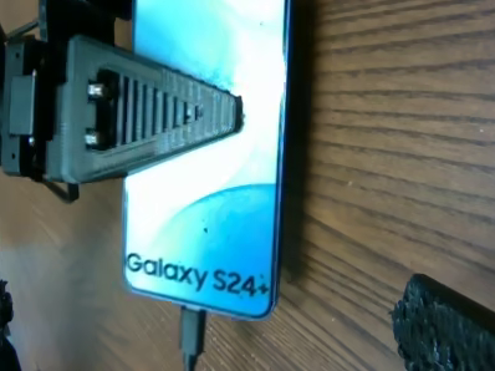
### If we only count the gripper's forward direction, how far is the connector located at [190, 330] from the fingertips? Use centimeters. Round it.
It's 6 cm.

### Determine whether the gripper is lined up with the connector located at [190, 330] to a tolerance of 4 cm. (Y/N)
N

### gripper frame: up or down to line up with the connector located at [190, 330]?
It's down in the gripper's frame.

